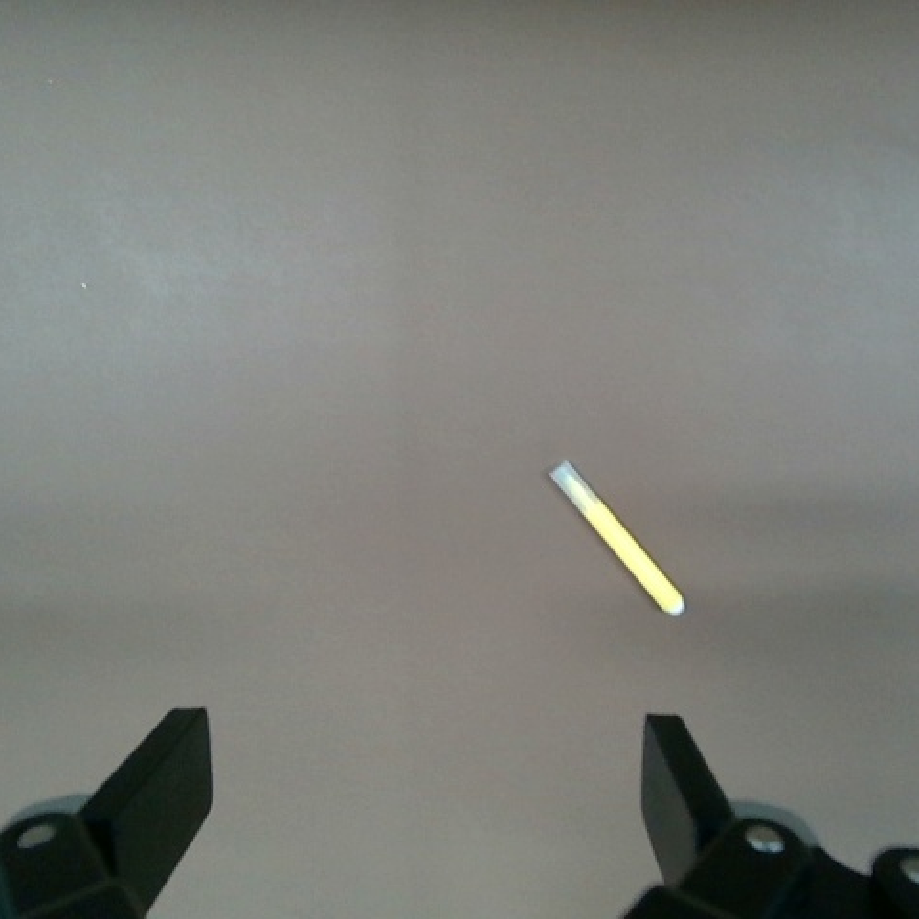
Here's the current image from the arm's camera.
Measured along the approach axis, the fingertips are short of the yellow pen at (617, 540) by three hundred forty-two millimetres.
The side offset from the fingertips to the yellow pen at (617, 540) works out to one hundred six millimetres right.
